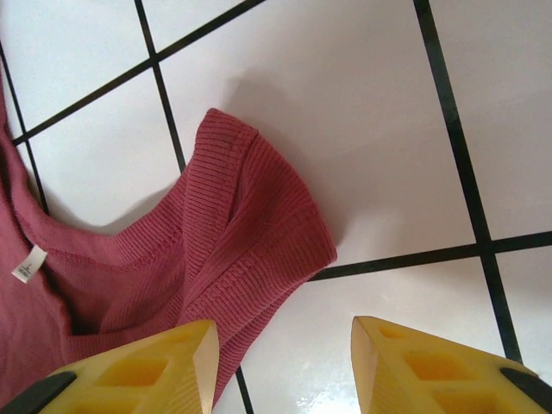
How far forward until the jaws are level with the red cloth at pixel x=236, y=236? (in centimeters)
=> 3.8 cm
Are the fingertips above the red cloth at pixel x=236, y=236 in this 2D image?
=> no
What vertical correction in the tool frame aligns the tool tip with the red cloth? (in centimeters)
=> 0.9 cm up
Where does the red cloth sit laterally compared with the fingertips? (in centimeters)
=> 1.6 cm left
